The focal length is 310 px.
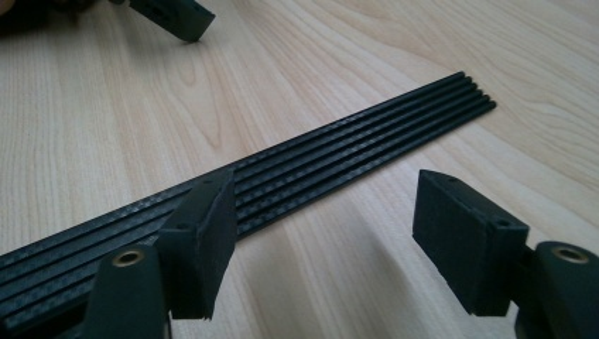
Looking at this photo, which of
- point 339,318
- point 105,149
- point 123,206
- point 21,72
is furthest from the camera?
point 21,72

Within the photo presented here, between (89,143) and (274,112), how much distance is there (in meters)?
0.092

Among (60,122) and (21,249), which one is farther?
(60,122)

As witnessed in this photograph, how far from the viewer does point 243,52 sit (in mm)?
182

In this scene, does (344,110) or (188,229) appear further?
(344,110)

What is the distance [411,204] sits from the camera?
12.7 cm

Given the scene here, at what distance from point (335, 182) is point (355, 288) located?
0.043 m

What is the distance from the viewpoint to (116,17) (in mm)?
205

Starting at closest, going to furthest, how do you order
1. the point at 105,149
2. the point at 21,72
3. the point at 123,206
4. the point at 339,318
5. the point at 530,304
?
the point at 530,304
the point at 339,318
the point at 123,206
the point at 105,149
the point at 21,72

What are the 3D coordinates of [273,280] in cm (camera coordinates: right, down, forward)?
(-0.9, 4.1, 11.3)

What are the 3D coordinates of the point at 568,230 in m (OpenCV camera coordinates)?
(0.106, 0.024, 0.119)

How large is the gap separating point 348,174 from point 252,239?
0.049 metres

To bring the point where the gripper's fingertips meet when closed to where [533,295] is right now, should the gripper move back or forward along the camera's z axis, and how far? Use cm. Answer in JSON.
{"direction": "back", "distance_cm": 5.2}

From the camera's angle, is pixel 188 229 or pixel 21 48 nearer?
pixel 188 229

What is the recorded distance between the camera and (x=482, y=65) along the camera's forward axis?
0.170 meters

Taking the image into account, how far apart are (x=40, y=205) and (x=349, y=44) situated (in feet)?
0.578

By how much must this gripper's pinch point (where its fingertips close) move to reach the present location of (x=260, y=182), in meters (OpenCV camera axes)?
(-0.025, -0.001, 0.018)

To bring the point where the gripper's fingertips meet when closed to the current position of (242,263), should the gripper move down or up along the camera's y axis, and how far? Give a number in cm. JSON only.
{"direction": "down", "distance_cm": 2.9}

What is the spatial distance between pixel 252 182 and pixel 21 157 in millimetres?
115

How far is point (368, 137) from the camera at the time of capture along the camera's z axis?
0.470 feet

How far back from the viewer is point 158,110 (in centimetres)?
15.9

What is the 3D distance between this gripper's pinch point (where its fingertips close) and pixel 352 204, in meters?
0.022

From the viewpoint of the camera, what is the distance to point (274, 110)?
6.19 inches

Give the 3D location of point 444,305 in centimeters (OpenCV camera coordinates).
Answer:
(5.1, 4.8, 10.7)

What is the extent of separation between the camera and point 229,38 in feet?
0.623

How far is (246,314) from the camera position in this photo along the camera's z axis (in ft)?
0.353

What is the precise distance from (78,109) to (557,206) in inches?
9.08
